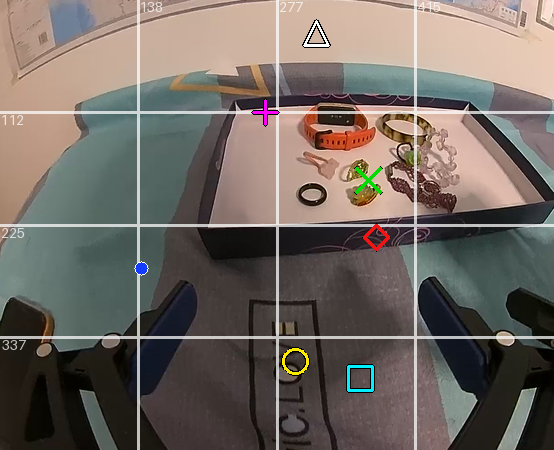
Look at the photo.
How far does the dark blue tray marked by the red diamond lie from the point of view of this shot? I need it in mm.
168 mm
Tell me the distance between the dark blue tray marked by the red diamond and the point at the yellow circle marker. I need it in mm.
90 mm
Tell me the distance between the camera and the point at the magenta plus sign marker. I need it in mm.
289 mm
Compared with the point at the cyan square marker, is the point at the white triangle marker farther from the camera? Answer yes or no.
Yes
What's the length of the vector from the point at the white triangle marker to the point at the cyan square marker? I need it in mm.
373 mm
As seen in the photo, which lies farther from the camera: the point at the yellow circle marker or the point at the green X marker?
The point at the green X marker
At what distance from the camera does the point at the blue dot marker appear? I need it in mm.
182 mm
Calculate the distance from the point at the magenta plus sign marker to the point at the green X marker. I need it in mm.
142 mm
